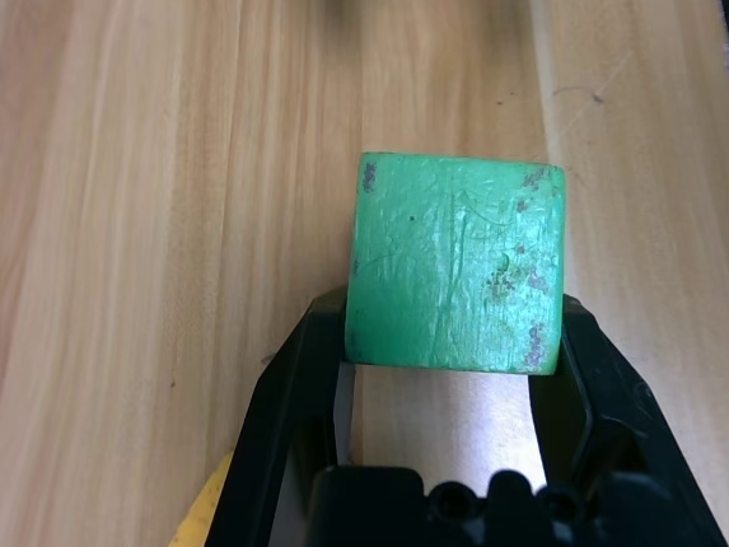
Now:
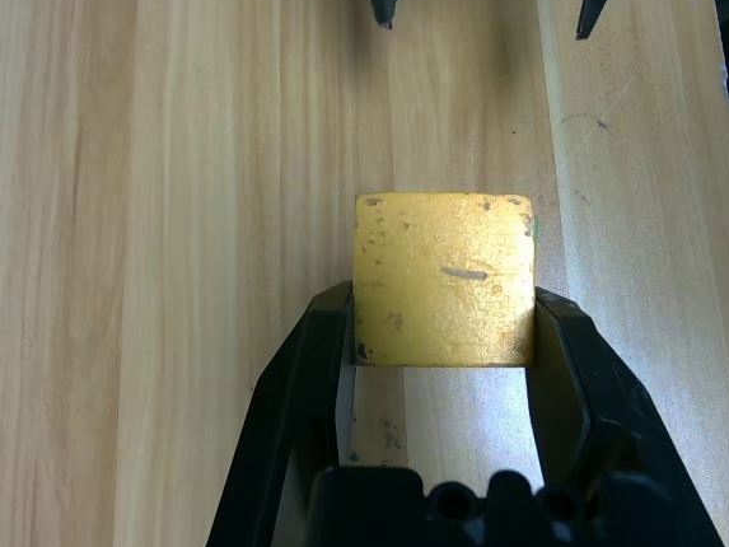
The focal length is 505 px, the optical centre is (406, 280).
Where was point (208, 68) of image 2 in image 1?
[157, 20]
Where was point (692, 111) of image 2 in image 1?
[696, 89]
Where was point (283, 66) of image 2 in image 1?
[243, 23]
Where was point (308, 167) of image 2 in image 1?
[263, 130]
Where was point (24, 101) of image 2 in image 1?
out of view
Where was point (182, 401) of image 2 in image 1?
[84, 397]
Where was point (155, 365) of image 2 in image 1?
[55, 353]
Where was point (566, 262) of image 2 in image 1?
hidden
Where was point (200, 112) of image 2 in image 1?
[143, 66]
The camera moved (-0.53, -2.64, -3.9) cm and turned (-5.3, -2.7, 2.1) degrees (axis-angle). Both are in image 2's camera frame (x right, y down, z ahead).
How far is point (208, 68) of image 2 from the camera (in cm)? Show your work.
Match in image 1: (157, 20)
Lens distortion: small
Corrected for the turn = (157, 20) rotated by (5.3, 2.7, -2.1) degrees = (163, -26)
Disparity in y = -26 - 68 = -94 px
Pixels from centre = -26 - 280 = -306 px
Depth = (focal length * move down - pixels from centre * move ahead) / disparity = (505 * (-2.64) - (-306) * (-3.9)) / (-94) = (-1333.2 - 1193.4) / (-94) = -2526.6 / (-94) = 26.9 cm
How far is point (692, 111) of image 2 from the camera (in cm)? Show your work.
Match in image 1: (696, 89)
Lens distortion: small
Corrected for the turn = (696, 89) rotated by (5.3, 2.7, -2.1) degrees = (733, 15)
Disparity in y = 15 - 111 = -96 px
Pixels from centre = 15 - 280 = -265 px
Depth = (focal length * move down - pixels from centre * move ahead) / disparity = (505 * (-2.64) - (-265) * (-3.9)) / (-96) = (-1333.2 - 1033.5) / (-96) = -2366.7 / (-96) = 24.7 cm
